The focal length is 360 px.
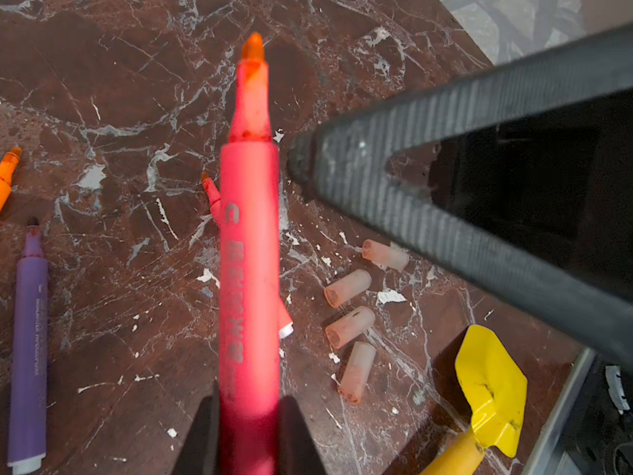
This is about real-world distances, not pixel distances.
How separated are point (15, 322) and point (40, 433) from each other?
0.053m

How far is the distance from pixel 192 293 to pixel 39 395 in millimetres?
96

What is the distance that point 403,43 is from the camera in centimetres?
46.8

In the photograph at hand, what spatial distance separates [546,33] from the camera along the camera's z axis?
57.6 cm

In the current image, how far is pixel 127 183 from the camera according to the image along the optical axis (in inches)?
9.06

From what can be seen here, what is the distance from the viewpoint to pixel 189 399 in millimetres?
209

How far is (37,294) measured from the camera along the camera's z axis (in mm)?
173

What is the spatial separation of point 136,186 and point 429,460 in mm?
272

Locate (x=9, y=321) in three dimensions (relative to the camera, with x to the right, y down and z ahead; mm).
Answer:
(-168, 44, 172)

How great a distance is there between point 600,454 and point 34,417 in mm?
410

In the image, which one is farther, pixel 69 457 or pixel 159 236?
pixel 159 236

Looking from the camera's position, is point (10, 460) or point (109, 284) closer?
point (10, 460)

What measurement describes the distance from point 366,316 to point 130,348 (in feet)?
0.530

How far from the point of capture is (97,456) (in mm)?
177

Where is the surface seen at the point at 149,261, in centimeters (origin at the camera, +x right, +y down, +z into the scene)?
(-11.0, 1.5, 22.1)

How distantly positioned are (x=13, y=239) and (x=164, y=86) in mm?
157

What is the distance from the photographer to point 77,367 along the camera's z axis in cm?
18.4

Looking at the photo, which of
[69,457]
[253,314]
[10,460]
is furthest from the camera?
[69,457]

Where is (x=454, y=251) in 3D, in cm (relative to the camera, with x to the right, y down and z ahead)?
(2.7, 0.2, 7.9)

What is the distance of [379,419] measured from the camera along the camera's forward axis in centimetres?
26.8

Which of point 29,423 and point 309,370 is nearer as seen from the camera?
point 29,423

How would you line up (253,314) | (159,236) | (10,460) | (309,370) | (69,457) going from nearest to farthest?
1. (253,314)
2. (10,460)
3. (69,457)
4. (159,236)
5. (309,370)

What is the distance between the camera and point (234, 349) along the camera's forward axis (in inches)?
3.30
